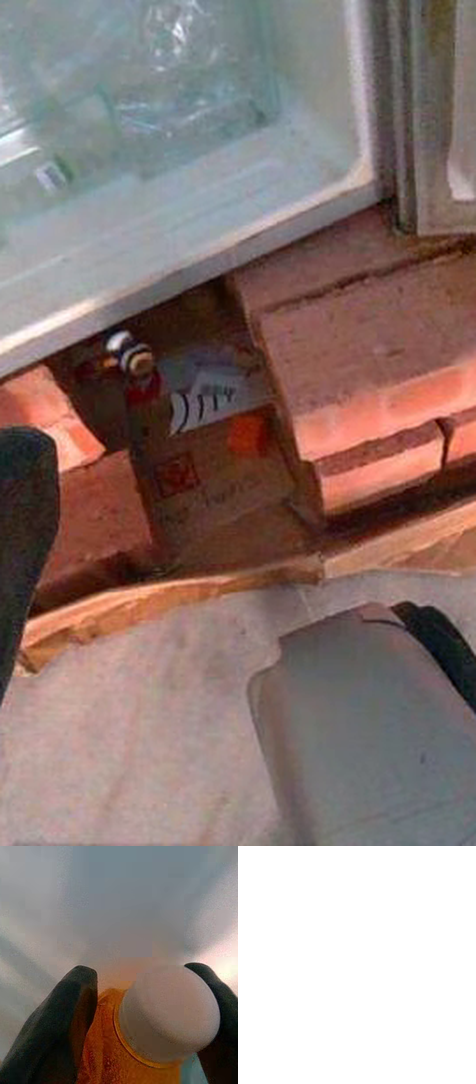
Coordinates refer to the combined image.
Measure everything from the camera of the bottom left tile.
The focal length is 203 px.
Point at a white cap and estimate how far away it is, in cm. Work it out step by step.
Location: (170, 1012)
Opposite edges: (120, 1025), (216, 1000)
Size in the image = √((216 - 120)² + (1025 - 1000)²) = 99 px
True size ≈ 3.2 cm
Distance = focal length · true size / size in the image = 203 · 3.2 / 99 = 6.6 cm
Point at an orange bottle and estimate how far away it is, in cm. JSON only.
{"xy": [110, 1064], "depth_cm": 7.4}
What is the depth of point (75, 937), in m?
0.108
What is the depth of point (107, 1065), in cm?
7.4
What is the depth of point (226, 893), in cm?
9.3
